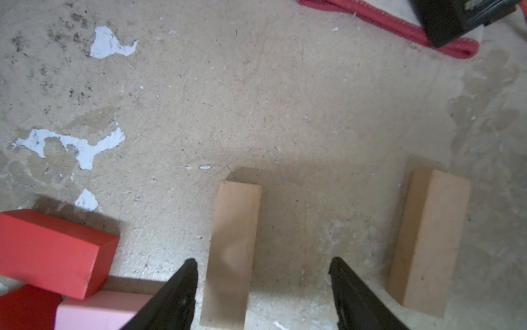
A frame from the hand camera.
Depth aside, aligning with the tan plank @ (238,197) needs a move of 1.2 cm to the left and 2.5 cm up.
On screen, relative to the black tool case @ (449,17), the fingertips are lower.
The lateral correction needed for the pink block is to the left.
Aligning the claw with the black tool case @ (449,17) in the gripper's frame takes 10.7 cm to the right and 10.9 cm up.
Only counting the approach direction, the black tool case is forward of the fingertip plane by 6.6 cm.
